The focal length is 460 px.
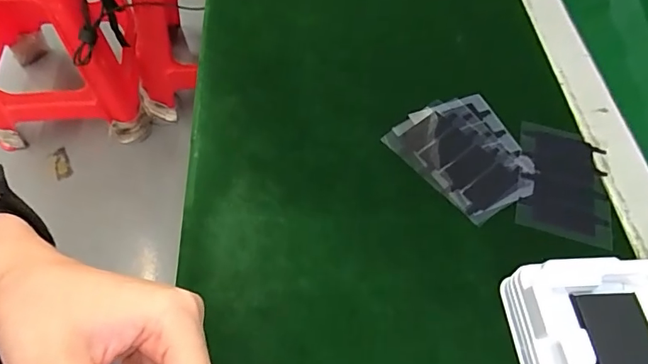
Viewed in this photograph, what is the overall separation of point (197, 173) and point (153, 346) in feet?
0.510

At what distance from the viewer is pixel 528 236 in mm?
309

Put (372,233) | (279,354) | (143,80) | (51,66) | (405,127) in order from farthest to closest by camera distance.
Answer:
(51,66), (143,80), (405,127), (372,233), (279,354)

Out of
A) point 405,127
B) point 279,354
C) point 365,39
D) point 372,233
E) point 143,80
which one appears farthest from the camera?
point 143,80

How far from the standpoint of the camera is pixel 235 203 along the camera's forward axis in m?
0.303

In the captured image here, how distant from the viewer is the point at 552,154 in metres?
0.346

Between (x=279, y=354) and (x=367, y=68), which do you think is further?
(x=367, y=68)

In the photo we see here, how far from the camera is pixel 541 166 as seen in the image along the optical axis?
33.8 cm

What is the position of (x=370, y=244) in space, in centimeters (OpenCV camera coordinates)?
(3.0, 4.0, 29.6)

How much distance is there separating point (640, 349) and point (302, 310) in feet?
0.601

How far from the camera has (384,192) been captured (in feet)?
1.047

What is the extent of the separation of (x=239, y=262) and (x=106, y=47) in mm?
1036

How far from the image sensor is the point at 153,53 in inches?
45.19

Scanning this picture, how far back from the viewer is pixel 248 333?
0.834ft

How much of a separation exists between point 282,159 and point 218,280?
0.098m

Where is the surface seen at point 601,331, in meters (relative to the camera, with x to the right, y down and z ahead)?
(0.150, 0.081, 0.249)

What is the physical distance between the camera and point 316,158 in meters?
0.330

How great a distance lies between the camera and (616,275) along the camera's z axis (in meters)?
0.262

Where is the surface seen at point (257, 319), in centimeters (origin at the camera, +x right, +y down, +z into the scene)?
(-3.8, 7.8, 26.0)

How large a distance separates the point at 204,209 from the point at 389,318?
0.440ft

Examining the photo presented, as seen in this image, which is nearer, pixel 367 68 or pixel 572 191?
pixel 572 191

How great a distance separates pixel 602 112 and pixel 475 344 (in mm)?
229
